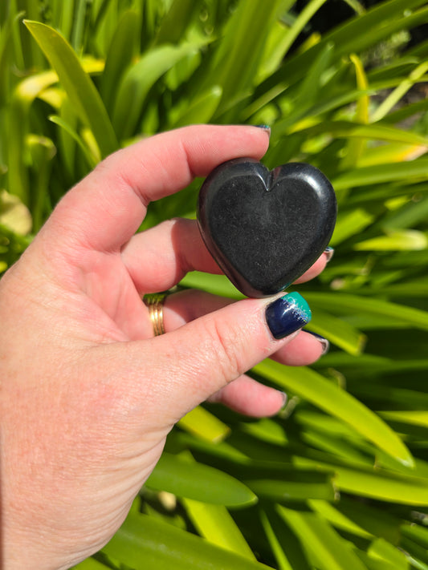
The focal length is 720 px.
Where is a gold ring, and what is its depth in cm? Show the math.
Pixel: (156, 311)
Endpoints: (153, 293), (158, 335)
Span in pixels = sqrt((158 - 153)^2 + (335 - 293)^2) = 42 px
True span ≈ 1.7 cm
Distance from the camera = focal length * true span / span in pixels = 720 * 1.7 / 42 = 29.1 cm
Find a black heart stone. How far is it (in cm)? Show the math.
Pixel: (265, 222)
Endpoints: (205, 241), (334, 200)
Span in pixels = sqrt((334 - 205)^2 + (241 - 200)^2) = 135 px
True span ≈ 4.2 cm
Distance from the camera = focal length * true span / span in pixels = 720 * 4.2 / 135 = 22.4 cm
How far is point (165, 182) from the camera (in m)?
0.259
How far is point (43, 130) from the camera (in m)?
0.331
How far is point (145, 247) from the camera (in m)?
0.276
